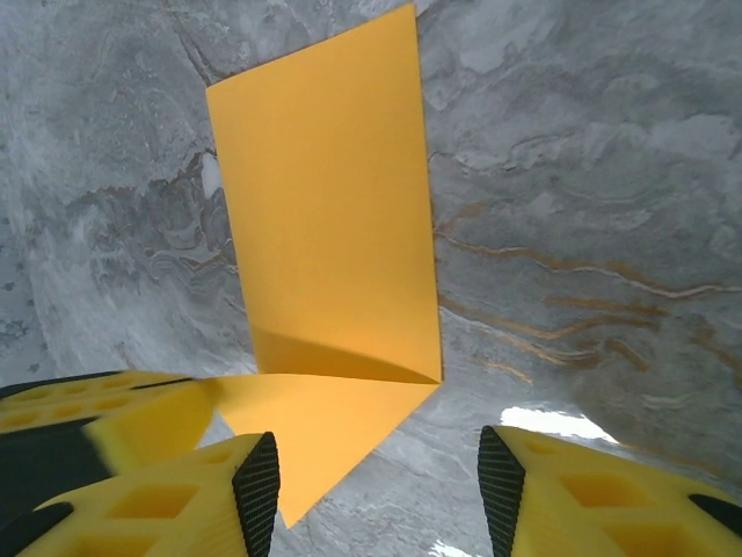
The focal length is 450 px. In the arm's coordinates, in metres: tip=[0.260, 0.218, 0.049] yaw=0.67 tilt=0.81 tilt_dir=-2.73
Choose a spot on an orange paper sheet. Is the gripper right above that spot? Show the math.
Orange paper sheet: pixel (320, 127)
Spot straight below the gripper: (475, 388)
Error right in the image ~ -0.054 m
Error up in the image ~ 0.068 m
Image right, in the arm's axes = (cos(yaw), sin(yaw)) = (cos(0.67), sin(0.67)) = (0.784, 0.621)
Image up, in the arm's axes = (-sin(yaw), cos(yaw)) = (-0.621, 0.784)
Move = error right * image right + error up * image up = -0.054 * (0.784, 0.621) + 0.068 * (-0.621, 0.784) = (-0.085, 0.020) m
Goal = tip + move = (0.260, 0.218) + (-0.085, 0.020) = (0.175, 0.238) m
Distance to move = sqrt((-0.085)**2 + 0.020**2) = 0.087 m
Lined up (within 0.02 m)? 0.087 >= 0.02, so no
